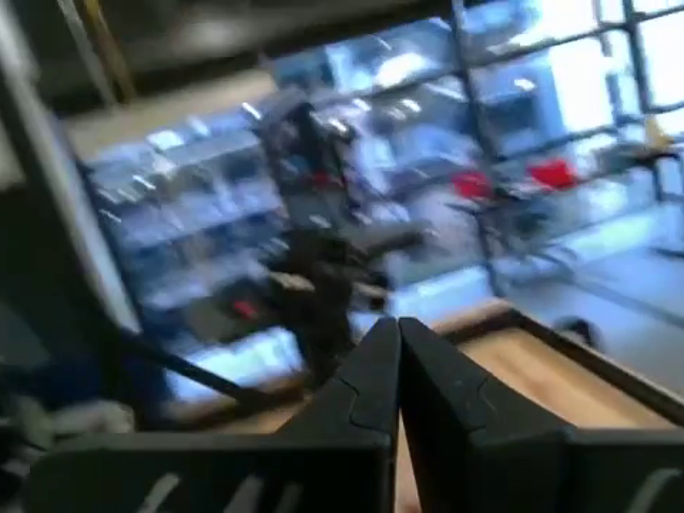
Question: What's the z-distance of the spot at (230, 76) from the camera? No need to be exact. Reply in plain English.
Answer: The picture puts the spot at (230, 76) at a depth of 3.1 meters.

Question: What's the 3D distance the spot at (114, 111) to the spot at (553, 111)? No need to be exact. Reply in plain English.
Answer: The distance separating the spot at (114, 111) and the spot at (553, 111) is roughly 3.2 meters.

Question: Judging by depth only, is the spot at (193, 87) nearer to the viewer than the spot at (553, 111)? True or false?
Answer: True.

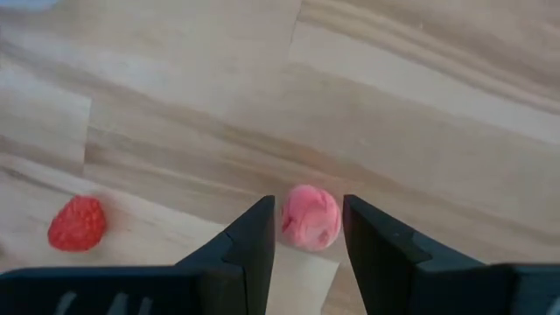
Question: What's the 3D distance the spot at (225, 117) to the spot at (432, 156)? No need to be exact. Reply in plain English.
Answer: The distance separating the spot at (225, 117) and the spot at (432, 156) is roughly 0.1 meters.

Question: Judging by depth only, is the spot at (290, 205) nearer to the viewer than the spot at (38, 205)? True or false?
Answer: True.

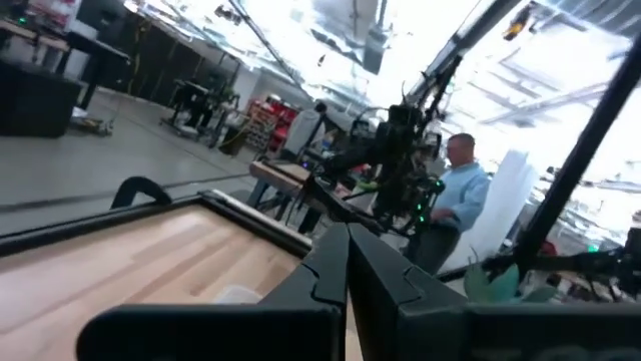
Question: What's the 3D distance the spot at (143, 104) to the spot at (20, 154)? No need to be exact. Reply in plain English.
Answer: The distance separating the spot at (143, 104) and the spot at (20, 154) is roughly 2.7 meters.

Question: Judging by depth only, is the spot at (145, 264) nearer to the viewer than the spot at (143, 104)? True or false?
Answer: True.

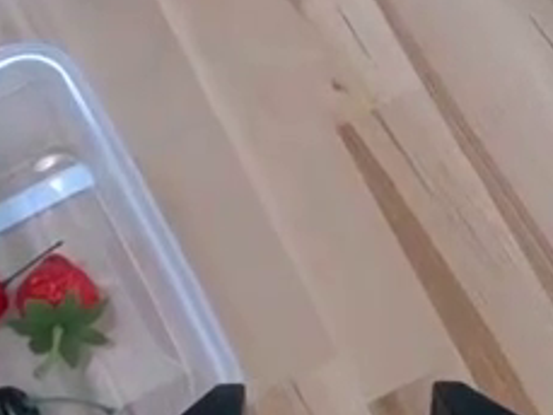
Question: What's the 3D distance the spot at (409, 196) to the spot at (223, 73)? No need to be exact. Reply in plain English.
Answer: The distance separating the spot at (409, 196) and the spot at (223, 73) is roughly 0.1 meters.

